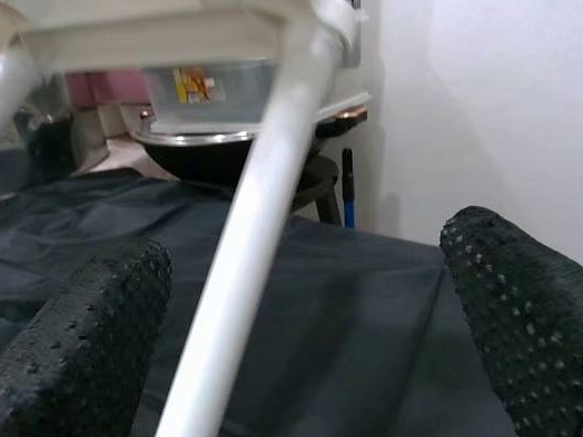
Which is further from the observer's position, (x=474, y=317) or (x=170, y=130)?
(x=170, y=130)

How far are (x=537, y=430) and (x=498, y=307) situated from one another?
0.019 metres

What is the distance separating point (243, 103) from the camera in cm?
69.0

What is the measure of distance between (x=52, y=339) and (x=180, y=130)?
2.432 feet

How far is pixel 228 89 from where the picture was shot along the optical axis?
692 millimetres

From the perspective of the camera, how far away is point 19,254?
54.9 cm

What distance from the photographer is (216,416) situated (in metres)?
0.200

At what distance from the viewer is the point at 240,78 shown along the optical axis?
26.44 inches

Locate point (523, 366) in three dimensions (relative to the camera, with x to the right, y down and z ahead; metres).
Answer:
(0.037, 0.023, 0.073)

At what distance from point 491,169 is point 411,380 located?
0.596 m

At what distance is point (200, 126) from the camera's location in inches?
29.12

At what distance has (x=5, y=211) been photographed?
70.4cm

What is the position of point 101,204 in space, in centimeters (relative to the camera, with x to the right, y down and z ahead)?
(-29.3, -2.2, 69.2)

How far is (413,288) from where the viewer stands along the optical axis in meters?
0.412

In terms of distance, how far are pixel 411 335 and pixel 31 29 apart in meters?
0.405

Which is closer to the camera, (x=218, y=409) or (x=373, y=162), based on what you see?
(x=218, y=409)

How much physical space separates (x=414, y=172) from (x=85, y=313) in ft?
2.870

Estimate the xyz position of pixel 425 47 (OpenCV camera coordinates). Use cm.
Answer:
(23.5, -30.1, 79.6)

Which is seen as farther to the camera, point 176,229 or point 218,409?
point 176,229

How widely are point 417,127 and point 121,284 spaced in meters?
0.843

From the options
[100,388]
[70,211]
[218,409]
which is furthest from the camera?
[70,211]

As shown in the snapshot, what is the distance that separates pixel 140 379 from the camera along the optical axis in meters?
0.079

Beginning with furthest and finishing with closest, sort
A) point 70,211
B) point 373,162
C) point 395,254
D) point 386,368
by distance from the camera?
point 373,162
point 70,211
point 395,254
point 386,368
